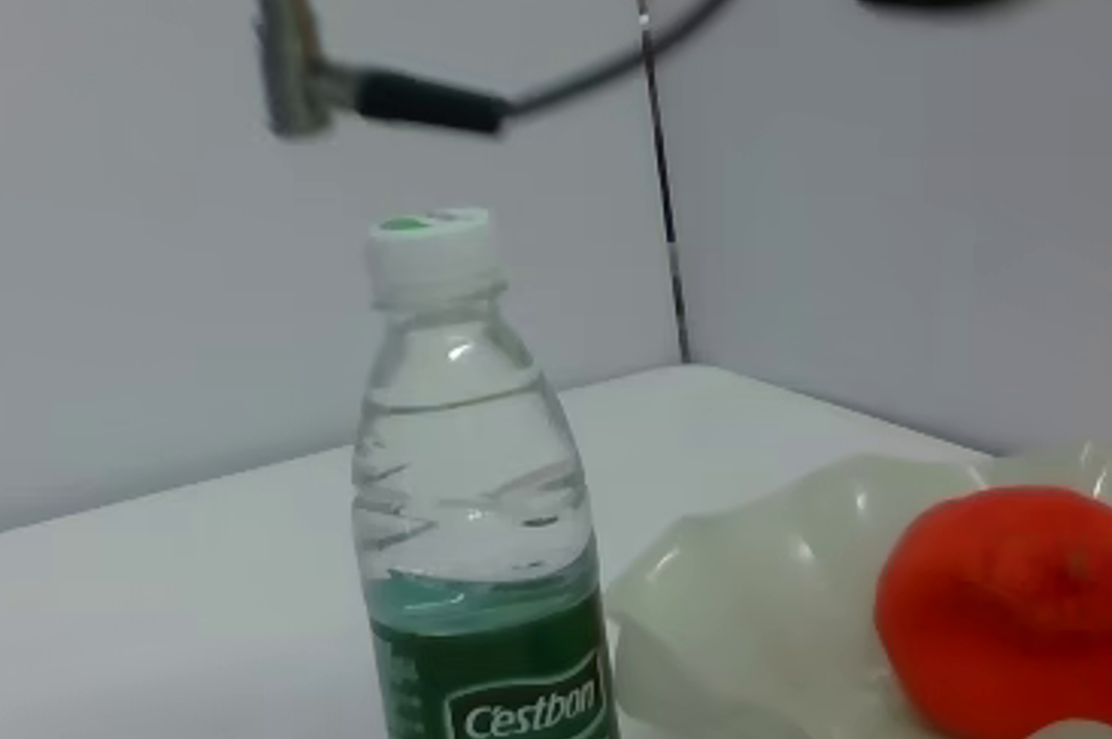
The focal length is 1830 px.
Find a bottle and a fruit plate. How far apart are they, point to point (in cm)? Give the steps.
Bottle: pixel (474, 519), depth ≈ 44.0 cm
Fruit plate: pixel (749, 655), depth ≈ 54.9 cm
Offset in the image plane ≈ 10.0 cm
Depth offset = 54.9 − 44.0 = 10.9 cm
Total distance = √(offset in the image plane² + depth offset²) = √(10.0² + 10.9²) = 14.8 cm
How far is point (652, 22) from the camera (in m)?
0.944
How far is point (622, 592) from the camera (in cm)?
53.7
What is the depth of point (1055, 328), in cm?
71.8
